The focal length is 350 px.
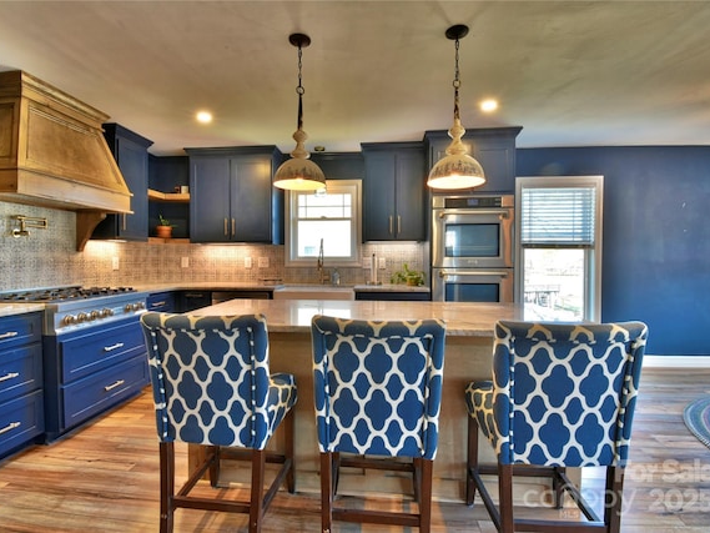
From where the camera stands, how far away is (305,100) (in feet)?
9.16

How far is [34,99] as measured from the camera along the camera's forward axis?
245cm

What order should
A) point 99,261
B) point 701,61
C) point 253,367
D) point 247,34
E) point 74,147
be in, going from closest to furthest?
1. point 253,367
2. point 247,34
3. point 701,61
4. point 74,147
5. point 99,261

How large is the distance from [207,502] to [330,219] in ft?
10.6

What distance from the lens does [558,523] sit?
137 centimetres

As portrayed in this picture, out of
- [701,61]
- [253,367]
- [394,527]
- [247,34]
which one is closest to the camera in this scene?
[253,367]

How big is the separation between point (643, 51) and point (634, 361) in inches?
80.1

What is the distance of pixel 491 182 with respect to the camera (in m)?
3.55

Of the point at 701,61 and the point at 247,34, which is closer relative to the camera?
the point at 247,34

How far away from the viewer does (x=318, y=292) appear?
146 inches

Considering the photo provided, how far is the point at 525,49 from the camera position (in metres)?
2.15

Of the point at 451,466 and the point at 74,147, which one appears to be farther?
the point at 74,147

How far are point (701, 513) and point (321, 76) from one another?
10.6 ft

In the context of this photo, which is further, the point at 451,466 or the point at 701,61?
the point at 701,61

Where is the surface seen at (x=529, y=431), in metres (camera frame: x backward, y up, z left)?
(-1.33, -0.61, -0.64)

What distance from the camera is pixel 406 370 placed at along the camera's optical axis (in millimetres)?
1345

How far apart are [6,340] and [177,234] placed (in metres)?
2.41

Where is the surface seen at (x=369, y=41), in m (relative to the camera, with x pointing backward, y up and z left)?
(-2.04, 1.29, -0.08)

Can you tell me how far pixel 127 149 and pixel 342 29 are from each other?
2.70 meters

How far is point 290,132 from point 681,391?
443 centimetres

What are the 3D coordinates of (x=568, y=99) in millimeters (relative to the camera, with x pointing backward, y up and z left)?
(-2853, 1321, -1679)

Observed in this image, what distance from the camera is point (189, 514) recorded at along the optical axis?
1.71 meters

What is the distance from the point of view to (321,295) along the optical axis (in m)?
3.72
